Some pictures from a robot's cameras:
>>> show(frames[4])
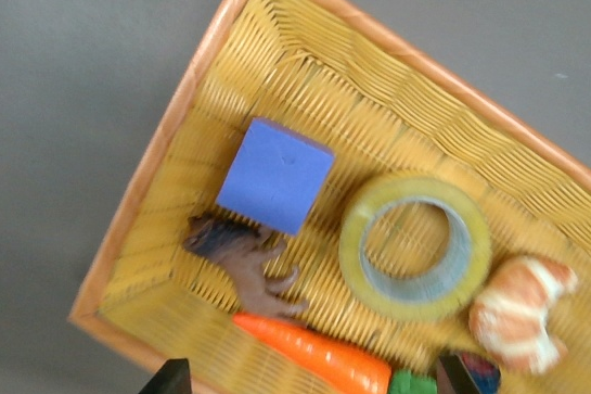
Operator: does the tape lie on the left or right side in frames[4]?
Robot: right
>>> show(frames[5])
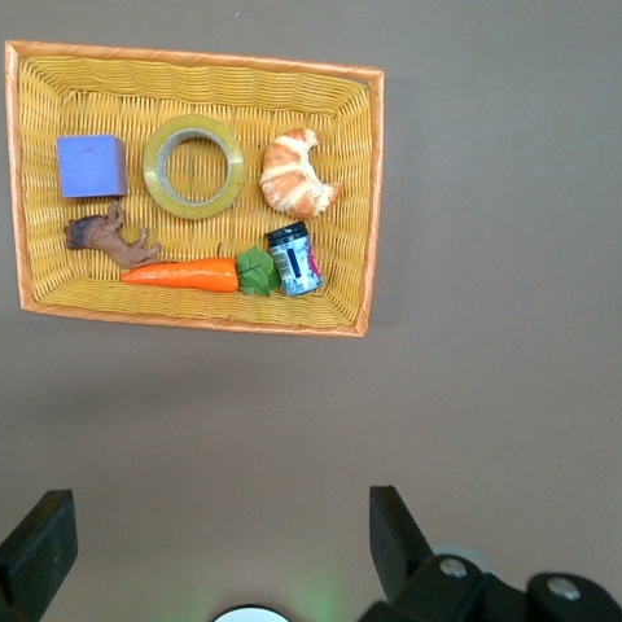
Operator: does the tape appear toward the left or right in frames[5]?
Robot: left
